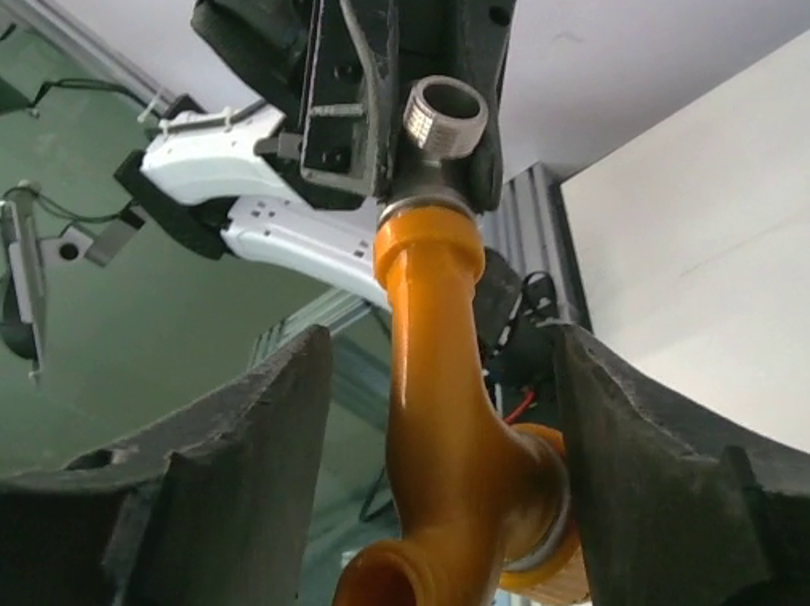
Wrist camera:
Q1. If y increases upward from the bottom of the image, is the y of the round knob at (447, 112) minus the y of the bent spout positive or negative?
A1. positive

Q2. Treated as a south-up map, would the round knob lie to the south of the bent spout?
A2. yes

